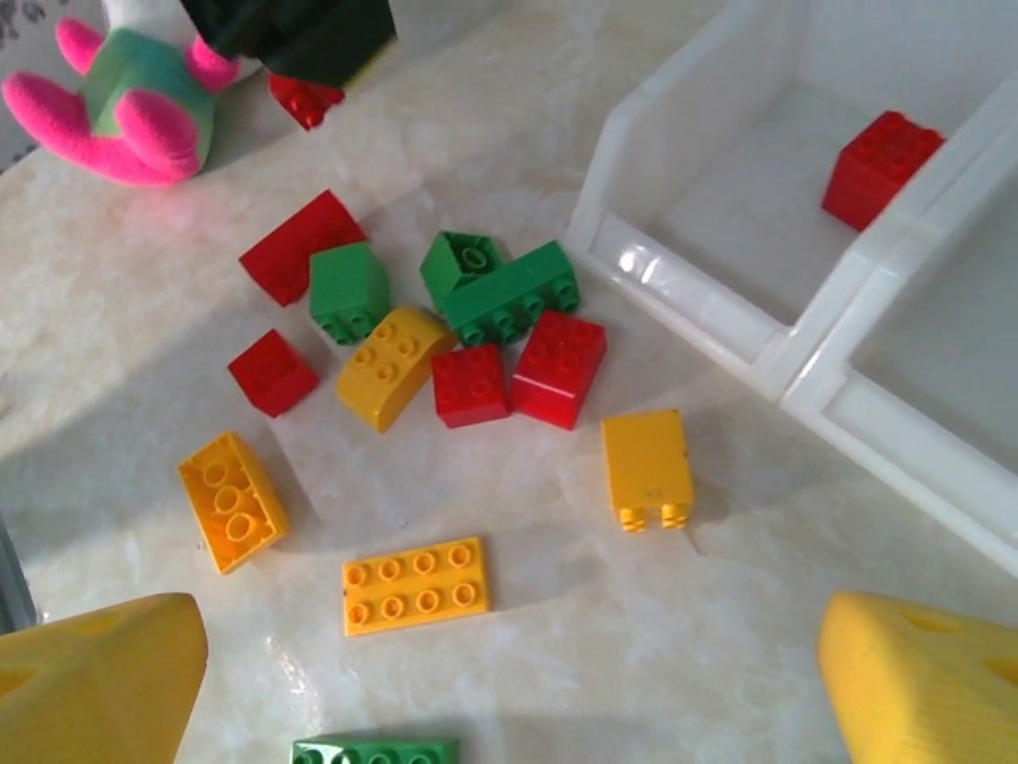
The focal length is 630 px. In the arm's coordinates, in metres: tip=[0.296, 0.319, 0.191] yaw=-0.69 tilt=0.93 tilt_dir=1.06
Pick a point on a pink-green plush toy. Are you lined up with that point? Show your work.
Pink-green plush toy: pixel (128, 96)
Going straight down, the gripper lands at: (613, 666)
Gap right in the picture ≈ -0.246 m
Gap up in the picture ≈ 0.298 m
Picture right, in the arm's axes = (cos(yaw), sin(yaw)) = (cos(-0.69), sin(-0.69)) = (0.771, -0.637)
Picture up, in the arm's axes = (-sin(yaw), cos(yaw)) = (0.637, 0.771)
Move = gap right × picture right + gap up × picture up = -0.246 × (0.771, -0.637) + 0.298 × (0.637, 0.771) = (0.000, 0.386) m
New position = tip + move = (0.296, 0.319) + (0.000, 0.386) = (0.296, 0.705) m
Length of the move = √(0.000² + 0.386²) = 0.386 m
Lined up (within 0.02 m)? 0.386 ≥ 0.02, so no
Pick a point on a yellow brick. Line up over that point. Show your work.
Yellow brick: pixel (649, 467)
Going straight down, the gripper lands at: (613, 666)
Gap right in the picture ≈ 0.022 m
Gap up in the picture ≈ 0.072 m
Picture right, in the arm's axes = (cos(yaw), sin(yaw)) = (cos(-0.69), sin(-0.69)) = (0.771, -0.637)
Picture up, in the arm's axes = (-sin(yaw), cos(yaw)) = (0.637, 0.771)
Move = gap right × picture right + gap up × picture up = 0.022 × (0.771, -0.637) + 0.072 × (0.637, 0.771) = (0.063, 0.041) m
New position = tip + move = (0.296, 0.319) + (0.063, 0.041) = (0.359, 0.360) m
Length of the move = √(0.063² + 0.041²) = 0.075 m
Lined up to begin with (within 0.02 m)? 0.075 ≥ 0.02, so no
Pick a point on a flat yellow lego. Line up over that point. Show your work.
Flat yellow lego: pixel (417, 583)
Going straight down, the gripper lands at: (613, 666)
Gap right in the picture ≈ -0.080 m
Gap up in the picture ≈ 0.034 m
Picture right, in the arm's axes = (cos(yaw), sin(yaw)) = (cos(-0.69), sin(-0.69)) = (0.771, -0.637)
Picture up, in the arm's axes = (-sin(yaw), cos(yaw)) = (0.637, 0.771)
Move = gap right × picture right + gap up × picture up = -0.080 × (0.771, -0.637) + 0.034 × (0.637, 0.771) = (-0.040, 0.077) m
New position = tip + move = (0.296, 0.319) + (-0.040, 0.077) = (0.256, 0.396) m
Length of the move = √((-0.040)² + 0.077²) = 0.087 m
Lined up to begin with (within 0.02 m)? 0.087 ≥ 0.02, so no
